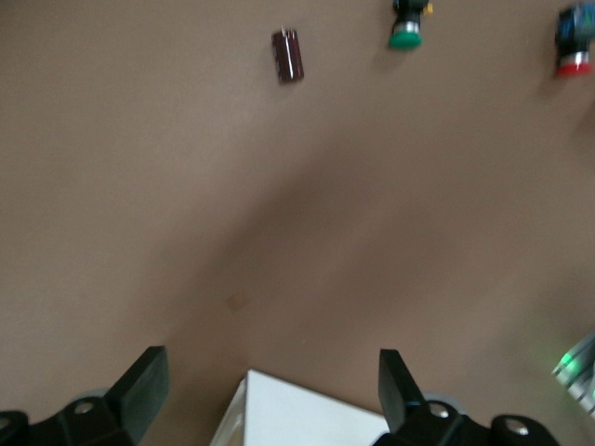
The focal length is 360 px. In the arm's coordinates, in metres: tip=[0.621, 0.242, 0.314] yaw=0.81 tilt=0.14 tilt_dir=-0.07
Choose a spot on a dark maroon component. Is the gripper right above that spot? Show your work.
Dark maroon component: at (285, 44)
Where the gripper would land: (267, 216)
Offset right in the image ≈ 0.028 m
Offset up in the image ≈ 0.202 m
Image right, in the arm's axes = (cos(yaw), sin(yaw)) = (cos(0.81), sin(0.81)) = (0.689, 0.724)
Image up, in the arm's axes = (-sin(yaw), cos(yaw)) = (-0.724, 0.689)
Move = offset right * image right + offset up * image up = 0.028 * (0.689, 0.724) + 0.202 * (-0.724, 0.689) = (-0.127, 0.159) m
Target = tip + move = (0.621, 0.242) + (-0.127, 0.159) = (0.494, 0.401) m
Length of the move = sqrt((-0.127)^2 + 0.159^2) = 0.203 m
Lined up (within 0.02 m)? 0.203 >= 0.02, so no
